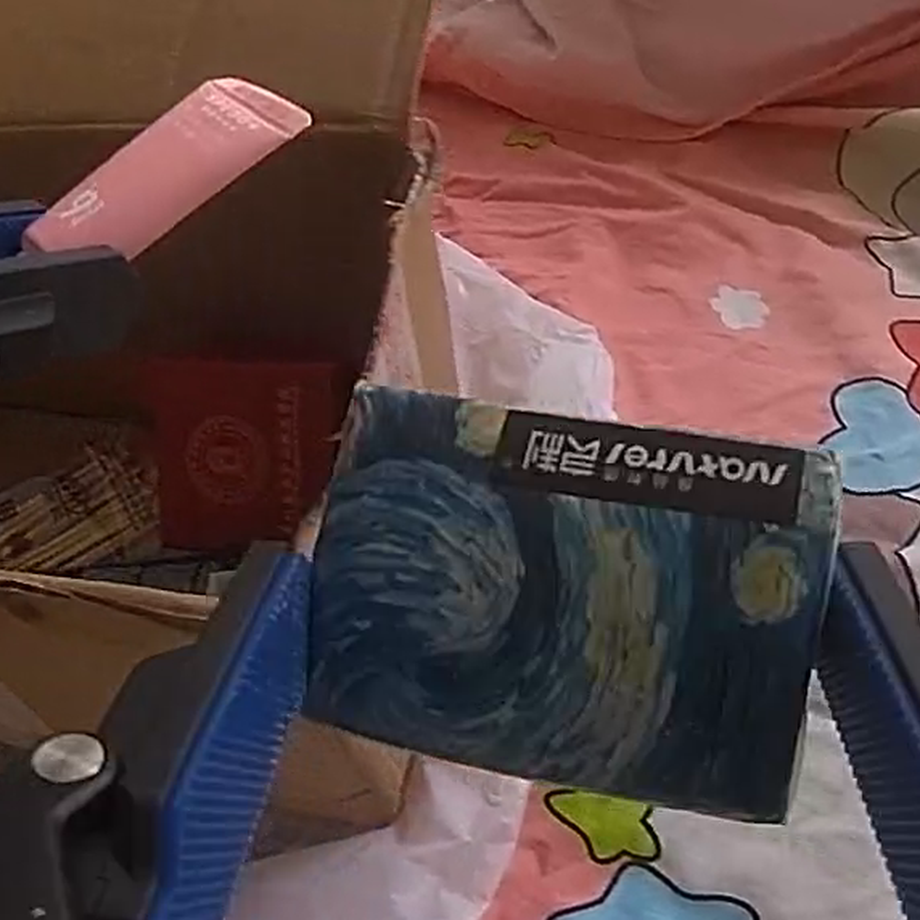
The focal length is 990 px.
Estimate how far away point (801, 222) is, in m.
0.508
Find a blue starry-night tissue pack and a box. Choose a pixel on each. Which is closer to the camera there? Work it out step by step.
Blue starry-night tissue pack: pixel (591, 605), depth ~ 11.0 cm
Box: pixel (28, 68), depth ~ 31.2 cm
Comparison: 11.0 < 31.2
Answer: blue starry-night tissue pack
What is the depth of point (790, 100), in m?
0.548
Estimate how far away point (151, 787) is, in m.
0.073
